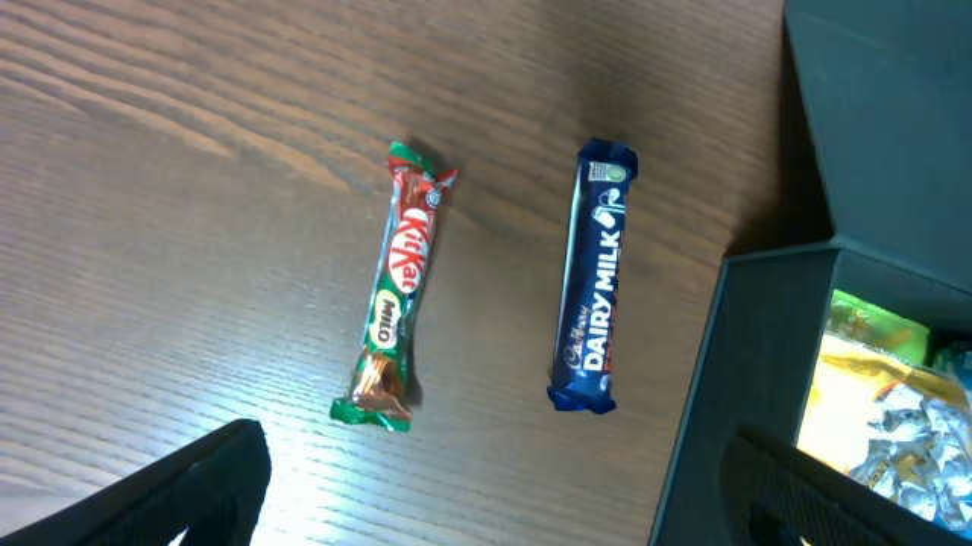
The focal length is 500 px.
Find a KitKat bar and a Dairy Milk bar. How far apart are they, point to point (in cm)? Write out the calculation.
KitKat bar: pixel (394, 288), depth ≈ 23.3 cm
Dairy Milk bar: pixel (597, 281), depth ≈ 25.4 cm
Difference in the image plane ≈ 10.0 cm
Depth difference = 25.4 − 23.3 = 2.1 cm
Total distance = √(difference in the image plane² + depth difference²) = √(10.0² + 2.1²) = 10.2 cm
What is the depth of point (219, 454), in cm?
8.0
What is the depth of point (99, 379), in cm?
24.2
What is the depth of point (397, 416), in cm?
24.0
